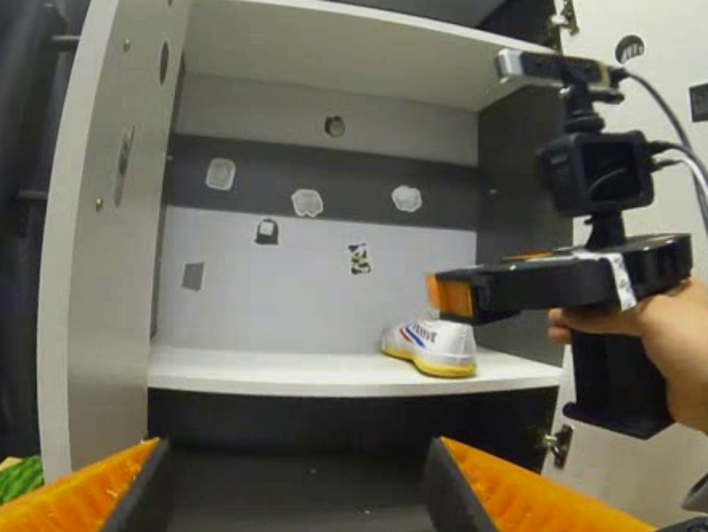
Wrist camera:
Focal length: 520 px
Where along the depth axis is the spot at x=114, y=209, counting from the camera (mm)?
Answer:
260 mm.
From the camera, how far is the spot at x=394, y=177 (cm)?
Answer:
76.9 cm.
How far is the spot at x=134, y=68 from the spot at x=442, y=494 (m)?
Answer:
0.276 m.
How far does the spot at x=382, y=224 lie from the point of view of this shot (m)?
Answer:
0.768 m.
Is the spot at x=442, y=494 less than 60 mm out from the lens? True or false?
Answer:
False.
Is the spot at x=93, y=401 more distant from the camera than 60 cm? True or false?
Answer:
False.
